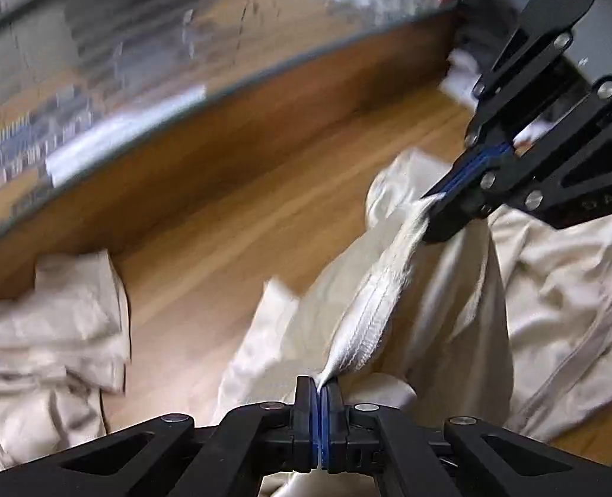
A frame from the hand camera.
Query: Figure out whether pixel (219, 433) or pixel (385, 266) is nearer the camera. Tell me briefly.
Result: Pixel (219, 433) is nearer the lens.
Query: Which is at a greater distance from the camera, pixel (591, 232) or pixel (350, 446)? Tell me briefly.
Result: The more distant is pixel (591, 232).
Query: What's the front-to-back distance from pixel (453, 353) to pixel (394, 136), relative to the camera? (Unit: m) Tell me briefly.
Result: 0.450 metres farther.
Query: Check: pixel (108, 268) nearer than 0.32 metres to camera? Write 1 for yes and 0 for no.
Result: 0
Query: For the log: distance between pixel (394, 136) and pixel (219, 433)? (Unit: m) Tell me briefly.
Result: Looks like 0.597 metres.
